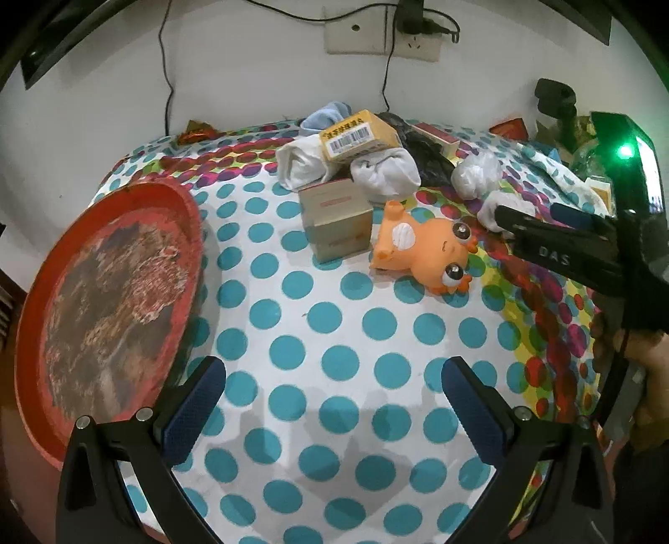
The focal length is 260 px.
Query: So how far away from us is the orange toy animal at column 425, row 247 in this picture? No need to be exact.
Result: 0.16 m
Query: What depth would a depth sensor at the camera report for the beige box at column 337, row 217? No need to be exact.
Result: 0.17 m
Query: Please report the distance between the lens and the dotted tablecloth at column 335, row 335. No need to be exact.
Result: 0.17 m
